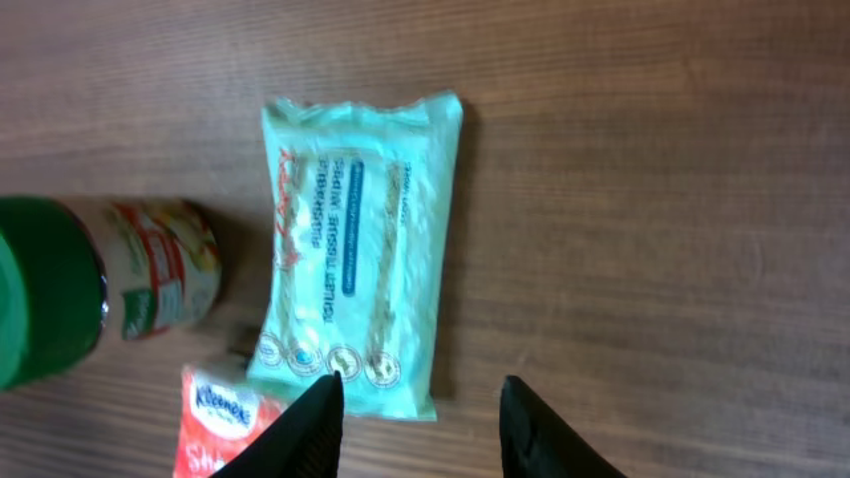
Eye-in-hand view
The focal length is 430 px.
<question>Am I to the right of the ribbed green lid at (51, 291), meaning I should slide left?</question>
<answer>yes</answer>
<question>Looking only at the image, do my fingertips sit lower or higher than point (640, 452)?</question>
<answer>higher</answer>
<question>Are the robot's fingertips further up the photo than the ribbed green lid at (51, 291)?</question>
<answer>no</answer>
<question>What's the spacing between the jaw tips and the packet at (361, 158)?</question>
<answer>0.089 m</answer>
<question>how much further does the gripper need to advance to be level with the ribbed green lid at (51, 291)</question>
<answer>0.043 m</answer>
